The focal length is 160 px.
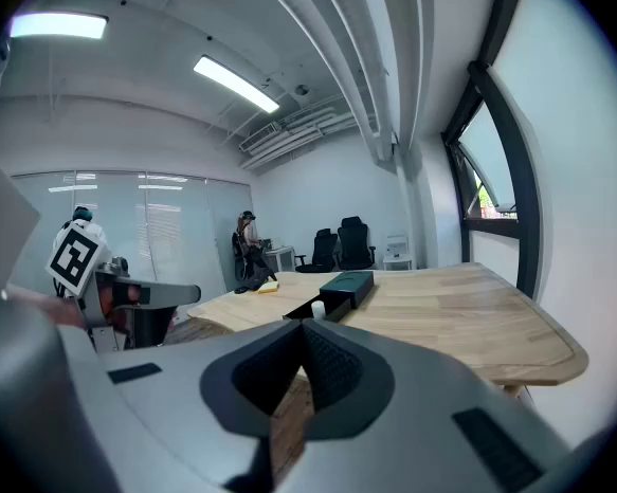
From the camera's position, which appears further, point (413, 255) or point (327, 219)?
point (327, 219)

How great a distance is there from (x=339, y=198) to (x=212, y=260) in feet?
8.68

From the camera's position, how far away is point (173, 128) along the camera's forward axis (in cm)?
189.8

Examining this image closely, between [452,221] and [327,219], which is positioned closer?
[452,221]

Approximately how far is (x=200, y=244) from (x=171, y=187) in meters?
1.11

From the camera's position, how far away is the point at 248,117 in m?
2.48

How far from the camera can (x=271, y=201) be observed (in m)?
3.57

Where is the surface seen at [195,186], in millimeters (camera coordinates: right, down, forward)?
(-2067, -1089, 2439)

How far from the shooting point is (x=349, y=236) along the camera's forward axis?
273.2cm

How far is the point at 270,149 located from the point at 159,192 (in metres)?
2.15

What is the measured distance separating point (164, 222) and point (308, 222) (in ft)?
8.50

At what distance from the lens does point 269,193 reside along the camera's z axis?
3561 mm

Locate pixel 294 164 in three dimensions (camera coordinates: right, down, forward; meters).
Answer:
(-0.287, -1.755, 3.175)

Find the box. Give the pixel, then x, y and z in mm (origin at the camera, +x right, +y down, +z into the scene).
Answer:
(347, 287), at (149, 155, 592)

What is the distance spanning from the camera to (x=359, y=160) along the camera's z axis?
259.6 centimetres

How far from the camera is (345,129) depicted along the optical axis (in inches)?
102.13

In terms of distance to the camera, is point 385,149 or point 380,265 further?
point 380,265

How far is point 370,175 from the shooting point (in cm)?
255.4
